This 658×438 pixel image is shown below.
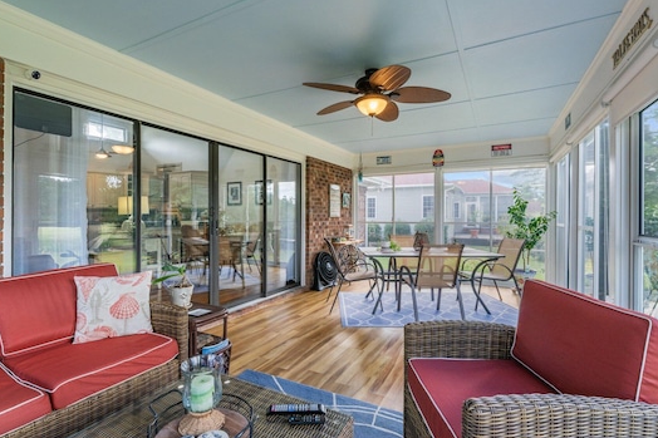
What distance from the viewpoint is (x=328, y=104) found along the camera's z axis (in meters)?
3.70

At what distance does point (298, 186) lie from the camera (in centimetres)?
517

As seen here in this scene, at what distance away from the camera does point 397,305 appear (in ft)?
13.6

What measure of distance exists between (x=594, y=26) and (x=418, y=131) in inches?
104

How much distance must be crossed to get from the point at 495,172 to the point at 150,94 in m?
5.40

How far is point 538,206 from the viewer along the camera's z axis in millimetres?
5510

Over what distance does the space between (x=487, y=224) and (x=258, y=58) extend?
16.1 feet

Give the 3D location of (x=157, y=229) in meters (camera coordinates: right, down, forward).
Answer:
(-1.64, 0.10, 3.08)

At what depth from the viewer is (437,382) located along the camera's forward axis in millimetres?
1425

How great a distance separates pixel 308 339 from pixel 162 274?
1560 mm

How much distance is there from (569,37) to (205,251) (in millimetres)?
3743

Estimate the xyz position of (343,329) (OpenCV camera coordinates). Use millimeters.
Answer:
(151, 1170, 3461)

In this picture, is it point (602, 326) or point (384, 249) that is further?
point (384, 249)

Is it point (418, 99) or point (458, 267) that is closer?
point (418, 99)

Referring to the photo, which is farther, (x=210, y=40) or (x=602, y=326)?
(x=210, y=40)

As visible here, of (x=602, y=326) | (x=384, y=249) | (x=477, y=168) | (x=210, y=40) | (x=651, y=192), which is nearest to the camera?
(x=602, y=326)

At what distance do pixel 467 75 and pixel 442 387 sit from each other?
268 cm

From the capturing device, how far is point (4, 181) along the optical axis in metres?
2.00

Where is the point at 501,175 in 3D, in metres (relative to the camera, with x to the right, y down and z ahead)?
(3.02, -0.77, 5.75)

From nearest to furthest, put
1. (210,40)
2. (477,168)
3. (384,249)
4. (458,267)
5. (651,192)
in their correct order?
(651,192) < (210,40) < (458,267) < (384,249) < (477,168)

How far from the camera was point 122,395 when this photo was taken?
1679 mm

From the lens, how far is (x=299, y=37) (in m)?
2.32

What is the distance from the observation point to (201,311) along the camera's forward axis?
2.45 m
